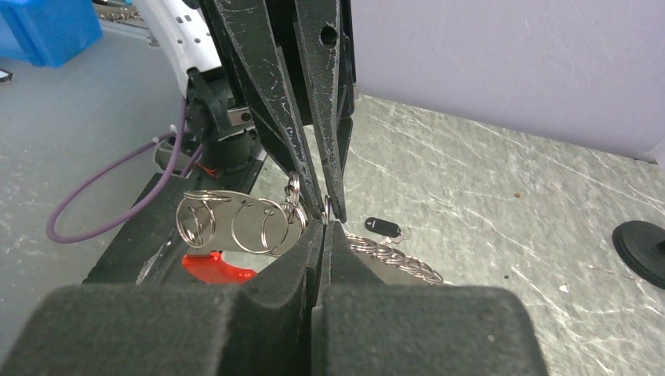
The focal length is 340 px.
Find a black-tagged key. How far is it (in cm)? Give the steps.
Position in the image: (379, 226)
Edges: (364, 221), (400, 232)
Apparent size = √((400 - 364)² + (232 - 221)²) = 38 px
True size ≈ 5.0 cm
Depth = focal length · true size / apparent size = 340 · 5.0 / 38 = 44.7 cm
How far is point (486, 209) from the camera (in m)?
0.51
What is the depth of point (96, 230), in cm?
38.3
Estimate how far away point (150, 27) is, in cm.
39.2
